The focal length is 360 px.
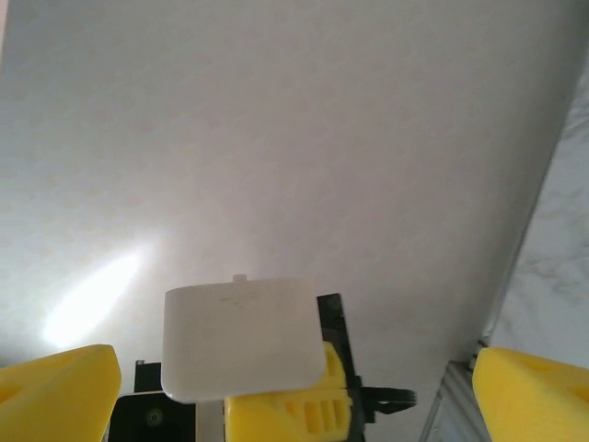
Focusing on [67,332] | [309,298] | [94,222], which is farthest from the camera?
[67,332]

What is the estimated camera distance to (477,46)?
625 mm

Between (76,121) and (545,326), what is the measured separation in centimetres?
81.9

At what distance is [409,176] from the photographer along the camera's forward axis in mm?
661

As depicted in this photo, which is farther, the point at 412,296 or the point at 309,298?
the point at 412,296

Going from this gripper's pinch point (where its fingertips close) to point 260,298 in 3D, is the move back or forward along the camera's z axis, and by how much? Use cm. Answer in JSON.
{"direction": "forward", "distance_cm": 3.3}

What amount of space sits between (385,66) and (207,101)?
31.5 centimetres

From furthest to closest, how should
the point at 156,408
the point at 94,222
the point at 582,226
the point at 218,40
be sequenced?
1. the point at 94,222
2. the point at 218,40
3. the point at 582,226
4. the point at 156,408

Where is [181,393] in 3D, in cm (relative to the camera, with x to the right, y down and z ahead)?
(-3.5, 5.2, 11.1)

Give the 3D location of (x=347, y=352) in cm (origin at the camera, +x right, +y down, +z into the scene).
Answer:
(2.7, 6.5, 18.5)

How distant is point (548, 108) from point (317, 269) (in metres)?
0.507

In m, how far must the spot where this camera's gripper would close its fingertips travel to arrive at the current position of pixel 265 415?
0.034

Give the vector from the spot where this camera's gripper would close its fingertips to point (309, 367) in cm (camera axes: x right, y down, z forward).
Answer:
(0.4, 1.0, 2.4)

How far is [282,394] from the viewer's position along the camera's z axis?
0.393 feet

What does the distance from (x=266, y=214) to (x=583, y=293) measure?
1.589 feet

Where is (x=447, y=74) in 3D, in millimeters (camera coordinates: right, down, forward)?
(270, -263, 632)

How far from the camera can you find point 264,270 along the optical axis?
687mm

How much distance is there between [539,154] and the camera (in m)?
0.656

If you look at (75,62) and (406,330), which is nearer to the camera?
(75,62)

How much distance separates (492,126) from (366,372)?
0.528m

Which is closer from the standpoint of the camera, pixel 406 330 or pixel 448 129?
pixel 448 129

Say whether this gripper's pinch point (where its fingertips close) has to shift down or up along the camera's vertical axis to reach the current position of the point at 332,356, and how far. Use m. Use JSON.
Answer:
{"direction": "down", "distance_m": 0.021}

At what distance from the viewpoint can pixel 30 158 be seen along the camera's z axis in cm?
64.1

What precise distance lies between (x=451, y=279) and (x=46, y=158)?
2.562 ft

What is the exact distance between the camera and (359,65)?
626 mm

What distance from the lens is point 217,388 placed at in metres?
0.111

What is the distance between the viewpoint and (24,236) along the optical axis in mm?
669
